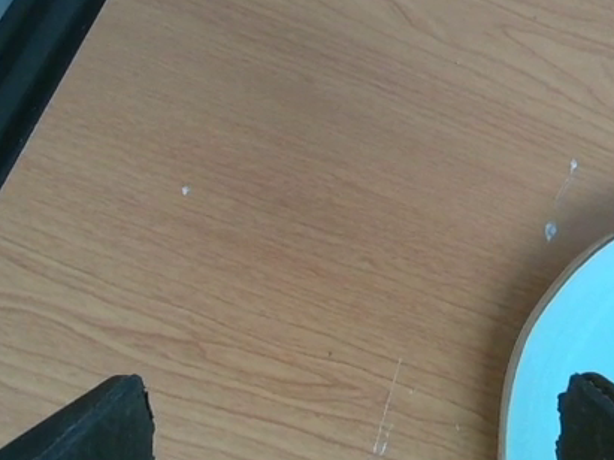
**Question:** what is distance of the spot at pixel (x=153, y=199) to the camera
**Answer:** Roughly 246 mm.

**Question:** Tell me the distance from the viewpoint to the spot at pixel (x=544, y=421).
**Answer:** Roughly 224 mm.

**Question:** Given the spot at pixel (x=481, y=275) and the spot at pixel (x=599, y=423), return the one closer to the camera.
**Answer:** The spot at pixel (x=599, y=423).

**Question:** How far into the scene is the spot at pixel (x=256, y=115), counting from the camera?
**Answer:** Roughly 256 mm.

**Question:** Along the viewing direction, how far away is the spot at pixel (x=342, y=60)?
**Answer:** Roughly 264 mm.

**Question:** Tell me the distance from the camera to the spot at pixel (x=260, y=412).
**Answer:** Roughly 232 mm.

